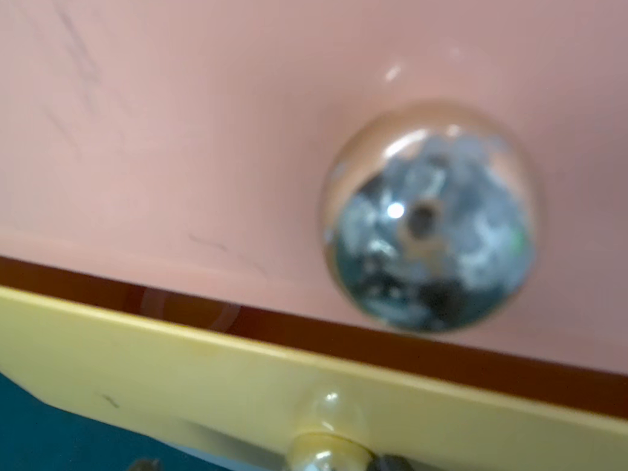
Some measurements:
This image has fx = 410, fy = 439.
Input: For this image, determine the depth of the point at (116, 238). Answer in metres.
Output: 0.059 metres
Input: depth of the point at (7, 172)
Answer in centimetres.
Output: 5.6 centimetres
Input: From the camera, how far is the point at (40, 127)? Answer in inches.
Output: 2.0 inches
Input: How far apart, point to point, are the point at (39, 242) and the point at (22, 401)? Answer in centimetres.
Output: 23.2 centimetres
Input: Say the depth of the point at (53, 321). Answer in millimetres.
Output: 73 millimetres
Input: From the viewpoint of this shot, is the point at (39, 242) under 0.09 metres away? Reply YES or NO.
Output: YES
